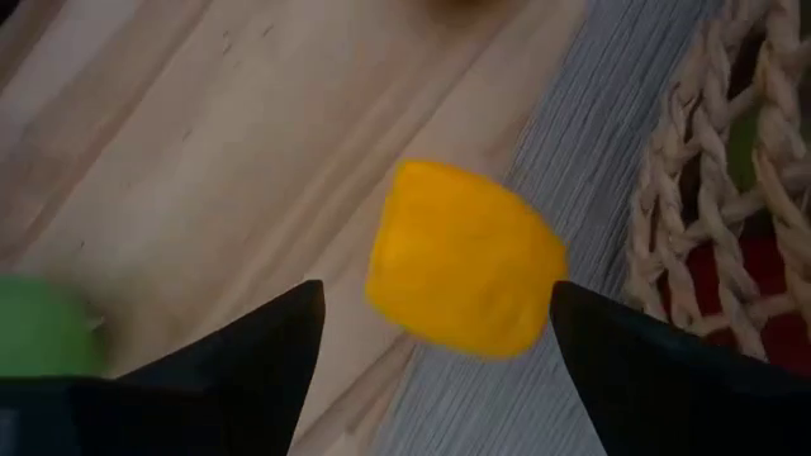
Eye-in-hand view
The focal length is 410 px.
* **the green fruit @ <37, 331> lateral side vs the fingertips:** left
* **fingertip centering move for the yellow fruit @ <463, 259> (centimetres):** right 0.6, up 0.7
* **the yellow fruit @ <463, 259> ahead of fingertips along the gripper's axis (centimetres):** 1.3
